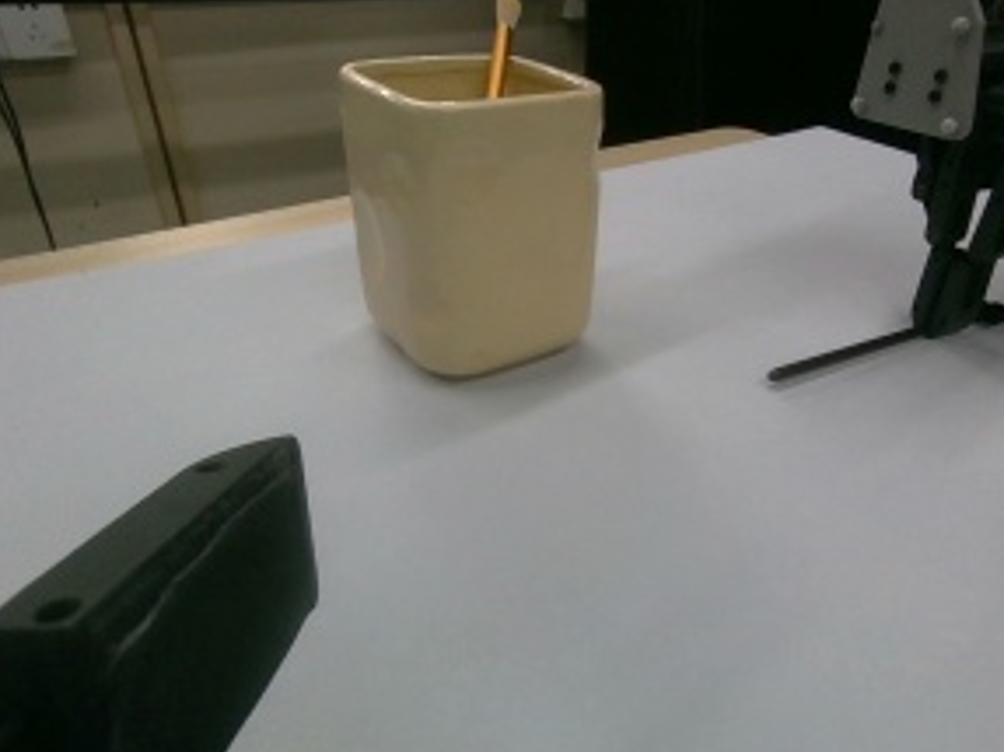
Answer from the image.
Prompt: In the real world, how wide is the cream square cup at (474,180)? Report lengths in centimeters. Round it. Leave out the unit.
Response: 10

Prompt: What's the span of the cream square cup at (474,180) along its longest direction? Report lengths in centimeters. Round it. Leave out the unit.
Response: 14

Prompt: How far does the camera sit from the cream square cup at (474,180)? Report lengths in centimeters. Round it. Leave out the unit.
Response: 26

